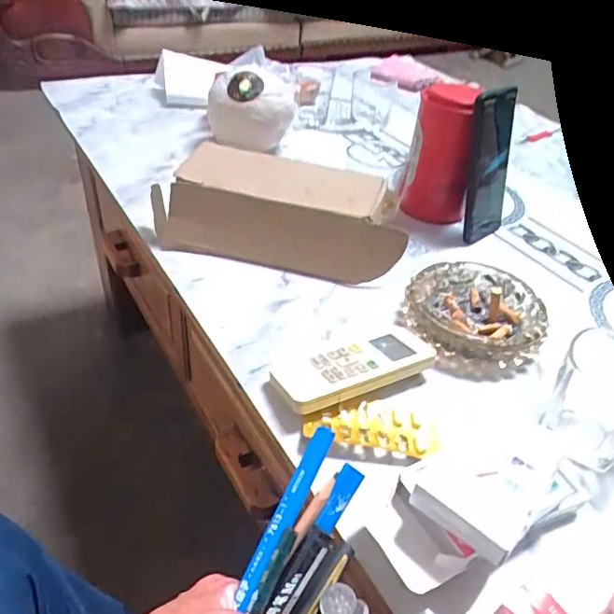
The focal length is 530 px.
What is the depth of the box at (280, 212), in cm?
55.9
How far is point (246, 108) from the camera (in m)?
0.77
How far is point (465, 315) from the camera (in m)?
0.47
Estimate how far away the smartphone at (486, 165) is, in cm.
62.2
